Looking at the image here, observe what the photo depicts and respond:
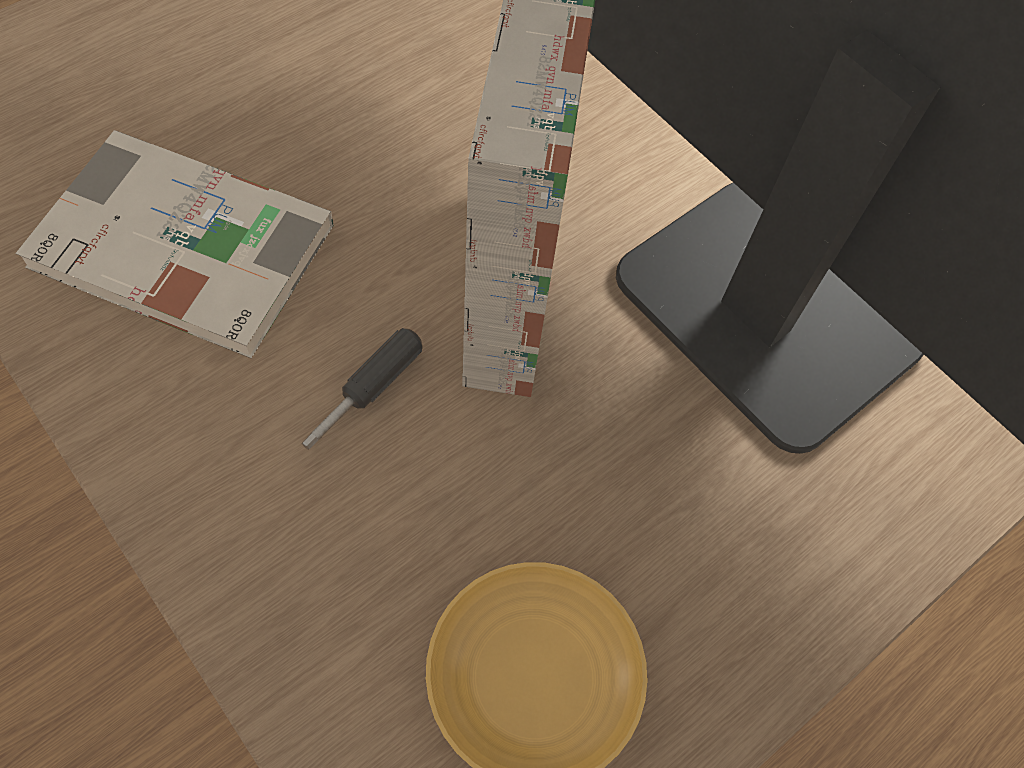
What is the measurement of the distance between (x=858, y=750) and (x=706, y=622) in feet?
2.820

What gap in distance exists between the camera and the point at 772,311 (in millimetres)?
746

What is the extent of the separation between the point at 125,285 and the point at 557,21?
40.0 cm

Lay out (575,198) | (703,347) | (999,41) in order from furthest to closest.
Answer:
(575,198), (703,347), (999,41)

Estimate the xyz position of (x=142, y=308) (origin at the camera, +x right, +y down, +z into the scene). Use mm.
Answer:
(-289, -59, 762)

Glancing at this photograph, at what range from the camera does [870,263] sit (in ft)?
2.200

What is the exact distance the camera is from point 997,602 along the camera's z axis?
1493mm

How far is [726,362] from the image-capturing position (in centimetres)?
76.8

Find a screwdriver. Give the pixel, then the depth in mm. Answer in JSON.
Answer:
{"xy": [372, 378], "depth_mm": 729}

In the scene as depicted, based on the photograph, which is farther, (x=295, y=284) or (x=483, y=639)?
(x=295, y=284)

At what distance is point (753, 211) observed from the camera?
838mm

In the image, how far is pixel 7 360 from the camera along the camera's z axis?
2.442 feet

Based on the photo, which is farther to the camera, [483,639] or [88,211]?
[88,211]

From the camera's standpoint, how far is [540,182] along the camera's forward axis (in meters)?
0.528

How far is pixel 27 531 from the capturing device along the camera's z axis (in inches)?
57.37

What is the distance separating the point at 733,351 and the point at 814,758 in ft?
2.801

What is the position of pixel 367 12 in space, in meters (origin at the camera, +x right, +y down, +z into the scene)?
(-0.139, -0.356, 0.935)

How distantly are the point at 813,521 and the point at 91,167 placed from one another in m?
0.642

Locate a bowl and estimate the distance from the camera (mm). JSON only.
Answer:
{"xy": [536, 670], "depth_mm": 657}
